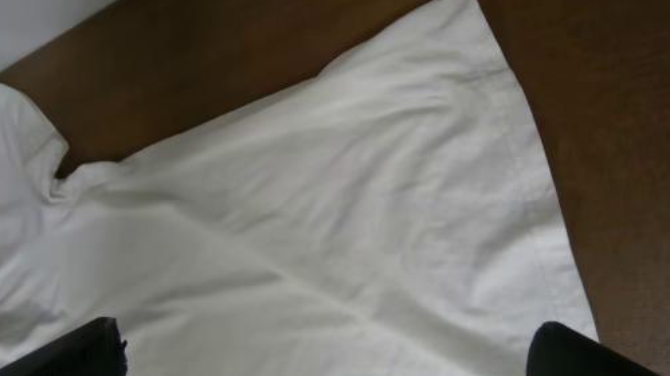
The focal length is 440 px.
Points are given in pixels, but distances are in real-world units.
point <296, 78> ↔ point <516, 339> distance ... 25 centimetres.
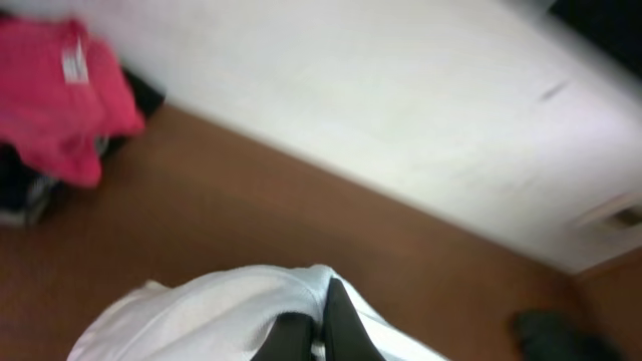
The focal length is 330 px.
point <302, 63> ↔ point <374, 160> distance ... 24 centimetres.
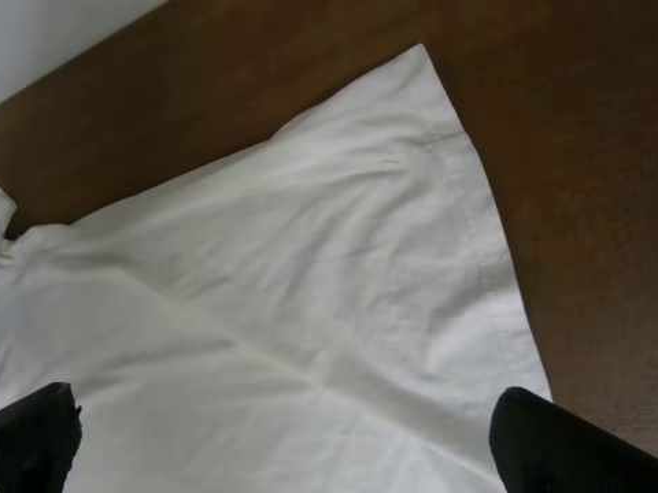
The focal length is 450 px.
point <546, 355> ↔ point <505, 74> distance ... 18 centimetres.
